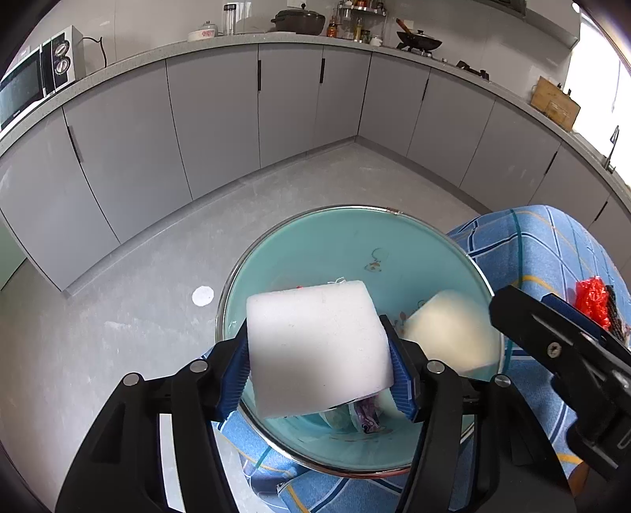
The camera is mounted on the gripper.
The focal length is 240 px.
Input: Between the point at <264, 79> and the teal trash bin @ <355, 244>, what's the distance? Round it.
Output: Around 100 cm.
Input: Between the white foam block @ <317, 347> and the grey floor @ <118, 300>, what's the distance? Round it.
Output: Around 103 cm.
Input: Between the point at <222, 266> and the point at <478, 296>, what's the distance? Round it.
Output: Around 88 cm.
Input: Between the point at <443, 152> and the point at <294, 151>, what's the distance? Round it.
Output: Around 91 cm.
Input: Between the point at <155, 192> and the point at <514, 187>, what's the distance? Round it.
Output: Around 180 cm.
